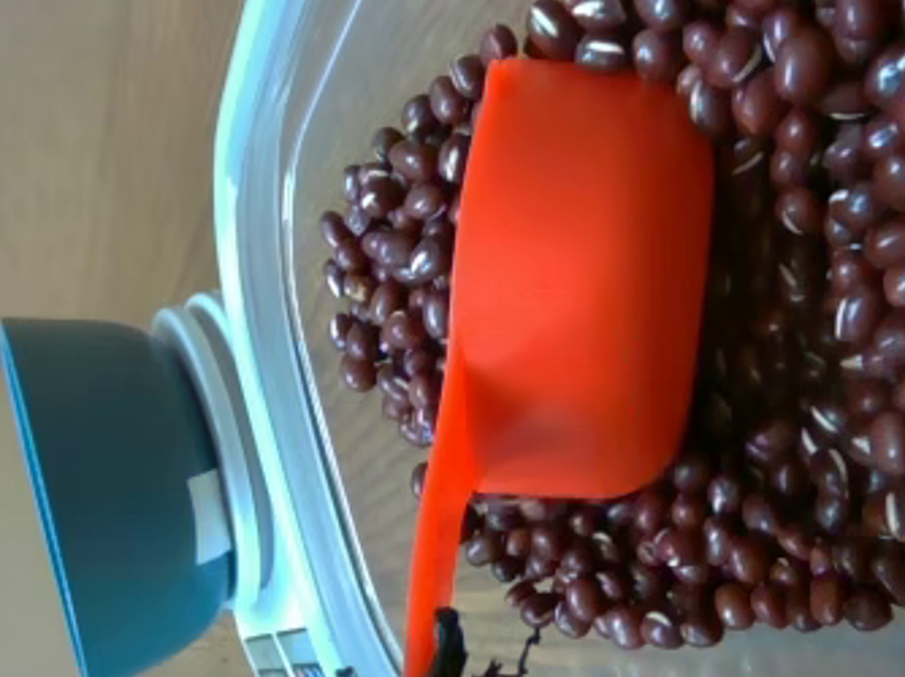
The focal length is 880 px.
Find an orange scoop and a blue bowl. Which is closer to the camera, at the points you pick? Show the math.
Orange scoop: at (589, 169), depth ≈ 10.9 cm
Blue bowl: at (101, 391), depth ≈ 32.8 cm
Compare the depths: 10.9 < 32.8
Closer to the camera: orange scoop
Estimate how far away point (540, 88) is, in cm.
11.2
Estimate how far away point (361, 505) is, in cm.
33.1
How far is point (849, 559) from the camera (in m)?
0.113
